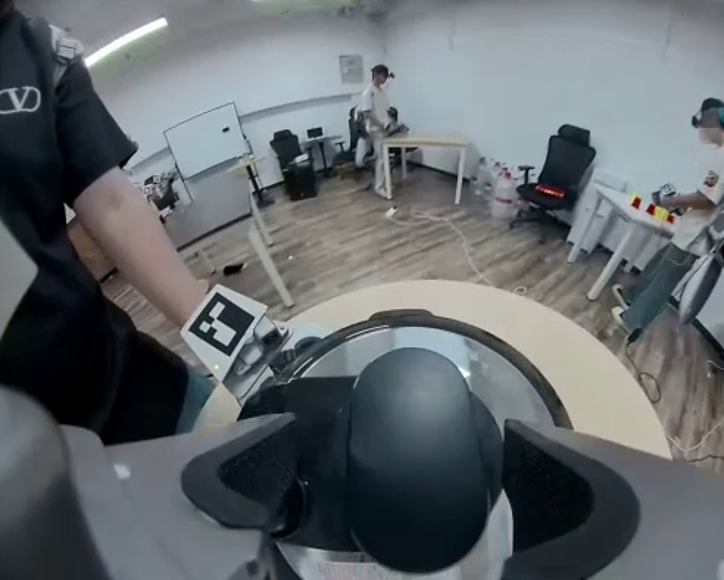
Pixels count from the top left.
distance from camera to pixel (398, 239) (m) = 2.2
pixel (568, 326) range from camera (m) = 0.4
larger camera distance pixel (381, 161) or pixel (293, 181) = pixel (293, 181)
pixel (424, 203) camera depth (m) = 2.8
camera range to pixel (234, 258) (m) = 2.5
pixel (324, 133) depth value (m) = 4.1
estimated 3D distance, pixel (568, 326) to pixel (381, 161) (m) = 3.1
